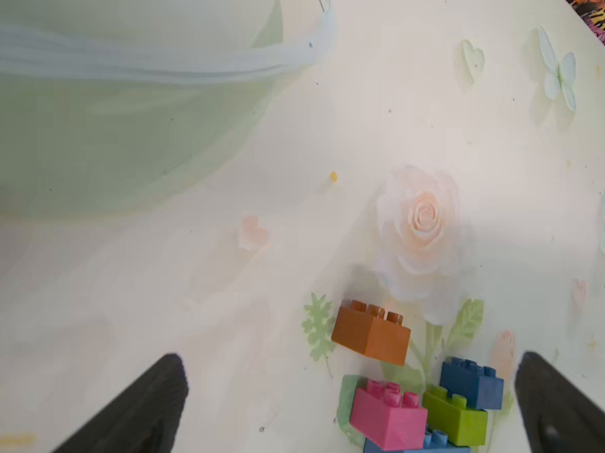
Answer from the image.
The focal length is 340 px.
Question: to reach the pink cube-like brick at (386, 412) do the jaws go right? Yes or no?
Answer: yes

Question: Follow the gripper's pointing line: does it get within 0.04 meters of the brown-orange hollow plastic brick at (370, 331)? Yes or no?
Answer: no

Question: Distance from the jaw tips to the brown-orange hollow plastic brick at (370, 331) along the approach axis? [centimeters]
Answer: 7.0 centimeters

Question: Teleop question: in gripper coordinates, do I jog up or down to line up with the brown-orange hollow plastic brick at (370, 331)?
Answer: down

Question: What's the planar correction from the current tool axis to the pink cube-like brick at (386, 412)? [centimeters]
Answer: right by 1.8 centimeters, down by 10.6 centimeters

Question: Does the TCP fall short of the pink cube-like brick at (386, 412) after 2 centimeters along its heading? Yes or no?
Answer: yes

